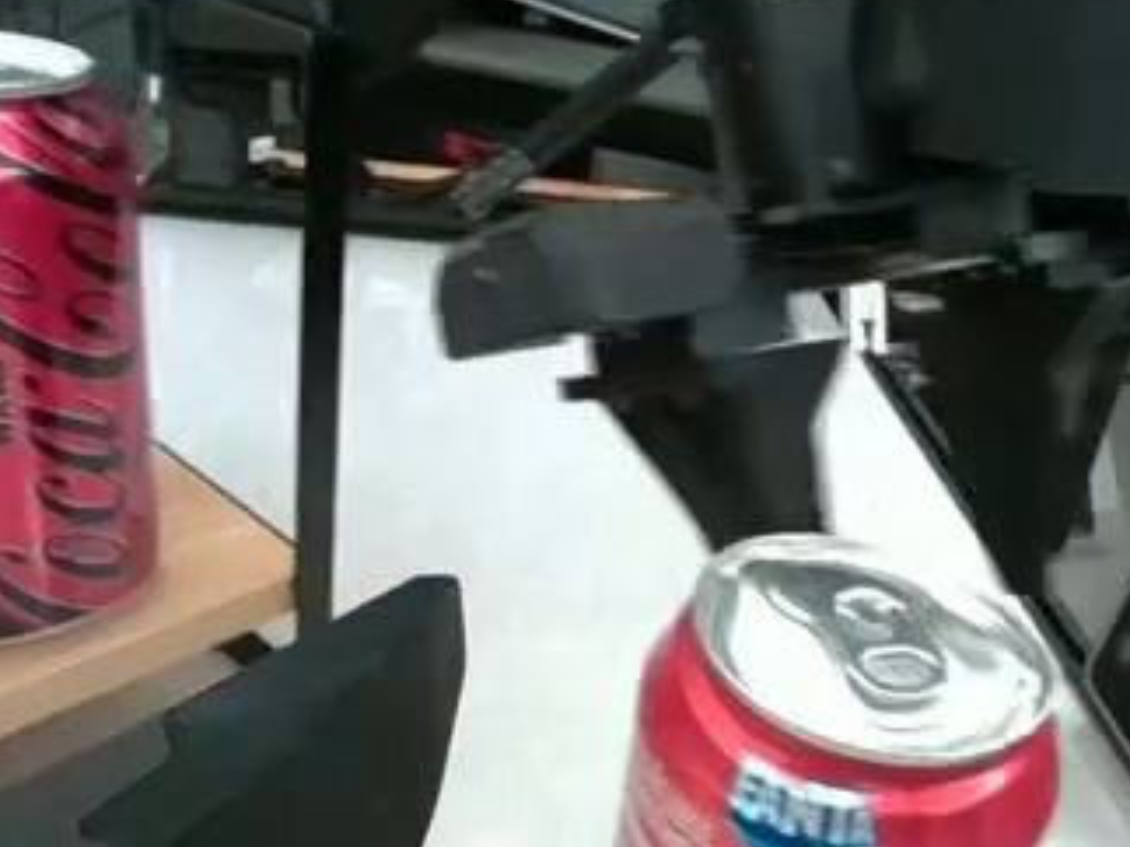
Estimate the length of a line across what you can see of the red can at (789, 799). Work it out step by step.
Physical size ≈ 5.7 cm
Edge pixels: (631, 775), (1039, 838)
Apparent size = sqrt((1039 - 631)^2 + (838 - 775)^2) = 413 px
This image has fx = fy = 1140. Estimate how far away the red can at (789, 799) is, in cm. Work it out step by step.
Distance from the camera = focal length * physical size / apparent size = 1140 * 5.7 / 413 = 15.7 cm
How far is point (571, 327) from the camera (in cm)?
18.2
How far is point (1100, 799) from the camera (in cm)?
33.0
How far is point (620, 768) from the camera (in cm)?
31.2
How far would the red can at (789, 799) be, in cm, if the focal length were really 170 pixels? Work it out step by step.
Distance from the camera = focal length * physical size / apparent size = 170 * 5.7 / 413 = 2.3 cm
